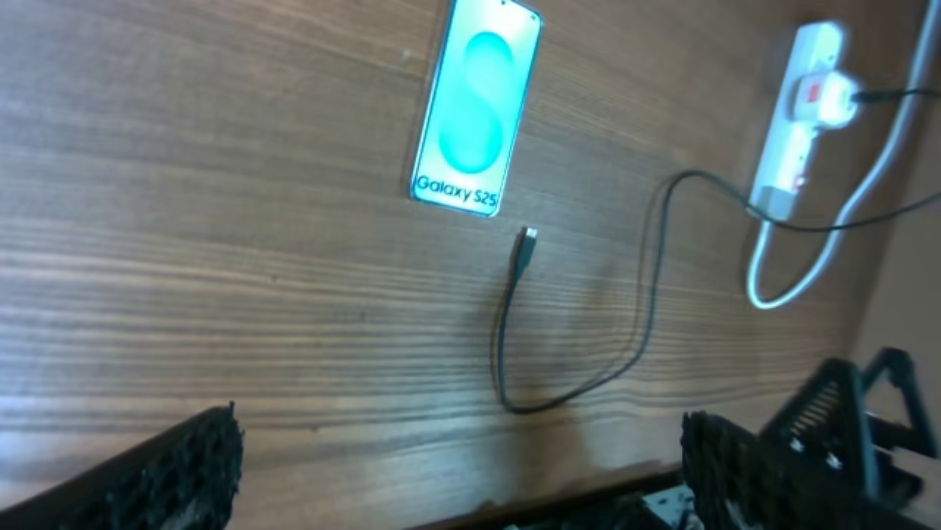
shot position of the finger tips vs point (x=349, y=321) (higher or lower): lower
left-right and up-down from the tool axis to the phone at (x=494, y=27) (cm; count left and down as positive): (-1.6, -7.6)
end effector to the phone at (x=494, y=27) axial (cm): 28.5
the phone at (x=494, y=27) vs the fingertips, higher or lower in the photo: higher
